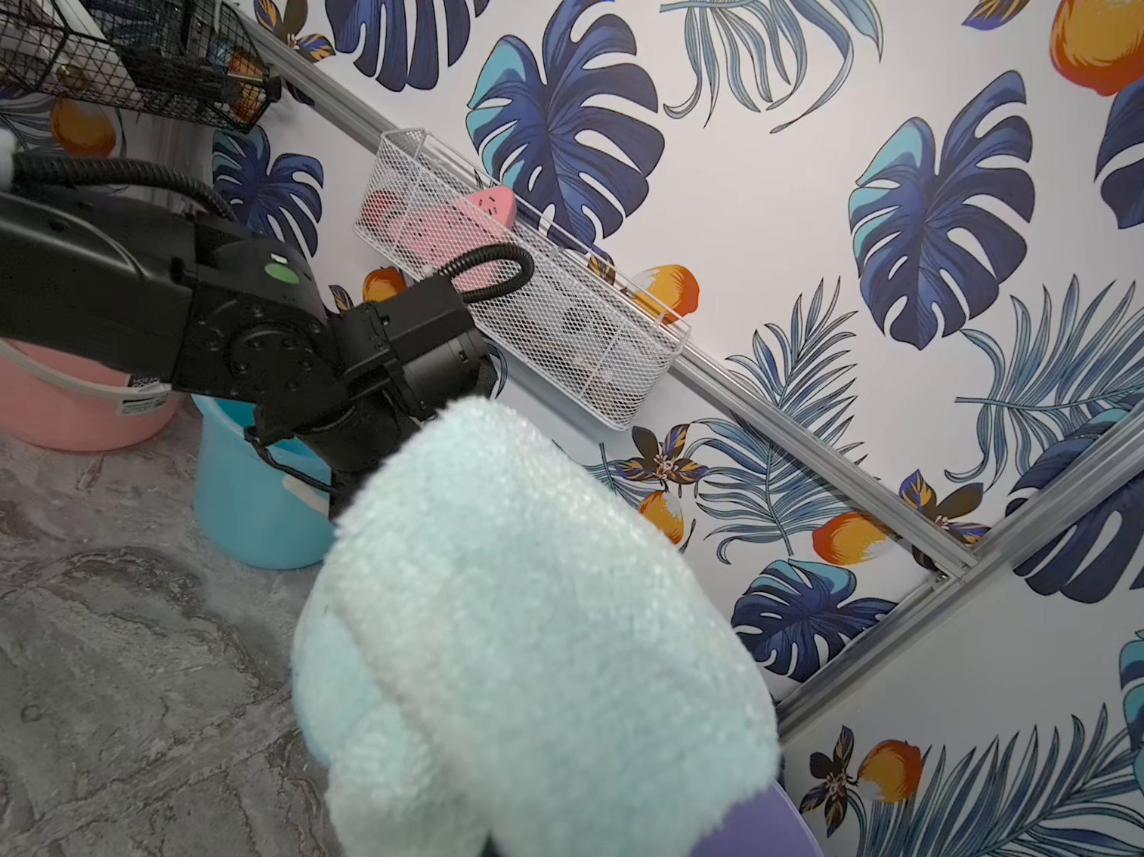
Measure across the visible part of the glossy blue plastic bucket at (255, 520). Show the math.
Actual span ≈ 16.8 cm
Edges: (202, 430), (293, 568)
Apparent span = √((293 - 202)² + (568 - 430)²) = 165 px
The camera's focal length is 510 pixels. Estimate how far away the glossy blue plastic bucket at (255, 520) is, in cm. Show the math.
Distance = focal length × actual span / apparent span = 510 × 16.8 / 165 = 51.9 cm
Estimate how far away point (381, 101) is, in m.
0.65
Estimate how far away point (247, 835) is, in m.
0.40
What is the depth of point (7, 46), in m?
0.46
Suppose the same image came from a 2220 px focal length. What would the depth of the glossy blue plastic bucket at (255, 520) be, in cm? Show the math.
Distance = focal length × actual span / apparent span = 2220 × 16.8 / 165 = 226.0 cm
